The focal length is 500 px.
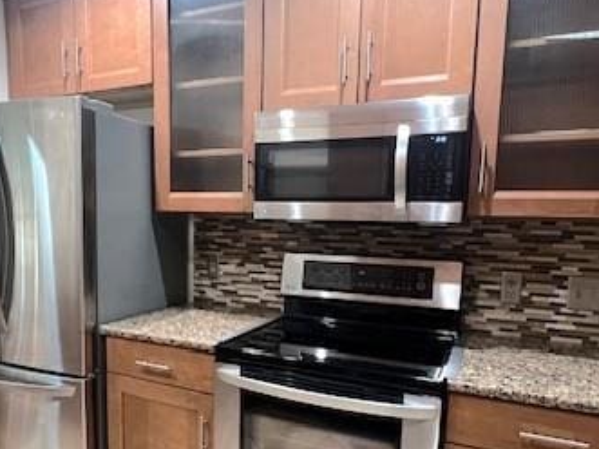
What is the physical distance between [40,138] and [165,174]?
0.49m

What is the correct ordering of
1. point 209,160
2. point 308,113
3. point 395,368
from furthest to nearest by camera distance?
point 209,160, point 308,113, point 395,368

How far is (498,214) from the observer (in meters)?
1.62

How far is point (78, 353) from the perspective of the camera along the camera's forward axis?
186cm

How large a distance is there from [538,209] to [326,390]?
853mm

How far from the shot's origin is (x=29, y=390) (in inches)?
75.8

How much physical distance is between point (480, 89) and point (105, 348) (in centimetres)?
164

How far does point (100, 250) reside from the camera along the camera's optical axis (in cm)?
192

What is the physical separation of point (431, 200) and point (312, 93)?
60 centimetres

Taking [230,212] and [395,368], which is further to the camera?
[230,212]

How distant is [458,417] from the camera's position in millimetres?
1369

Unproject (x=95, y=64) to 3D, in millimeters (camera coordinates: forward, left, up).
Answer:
(2303, 925, 705)

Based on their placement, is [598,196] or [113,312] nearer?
[598,196]

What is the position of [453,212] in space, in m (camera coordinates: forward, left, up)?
(1.59, -0.48, 0.03)

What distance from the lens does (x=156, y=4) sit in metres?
2.15

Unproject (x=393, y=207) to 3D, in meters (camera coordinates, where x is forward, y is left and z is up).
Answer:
(1.66, -0.30, 0.05)

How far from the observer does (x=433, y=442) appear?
4.47 feet

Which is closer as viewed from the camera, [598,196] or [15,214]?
[598,196]

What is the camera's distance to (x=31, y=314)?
1.92m

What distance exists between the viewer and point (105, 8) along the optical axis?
7.46ft

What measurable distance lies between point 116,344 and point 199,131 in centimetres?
94

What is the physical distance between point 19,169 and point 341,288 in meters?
1.34

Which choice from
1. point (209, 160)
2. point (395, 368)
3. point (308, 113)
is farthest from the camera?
point (209, 160)
